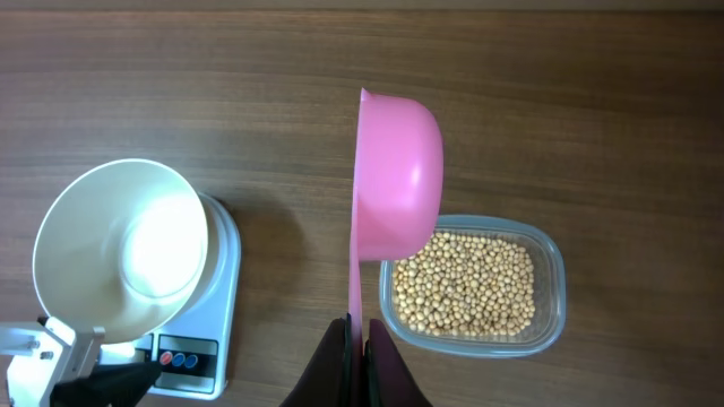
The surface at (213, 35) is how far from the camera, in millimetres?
Estimated at 496 millimetres.
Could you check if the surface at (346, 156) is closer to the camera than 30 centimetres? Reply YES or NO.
NO.
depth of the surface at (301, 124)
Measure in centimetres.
Roughly 45.4 centimetres.
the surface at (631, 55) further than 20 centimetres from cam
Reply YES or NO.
YES.
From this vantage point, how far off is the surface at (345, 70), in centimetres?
It's 46.6 centimetres away.
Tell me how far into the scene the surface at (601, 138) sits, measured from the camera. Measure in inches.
Around 16.5 inches.
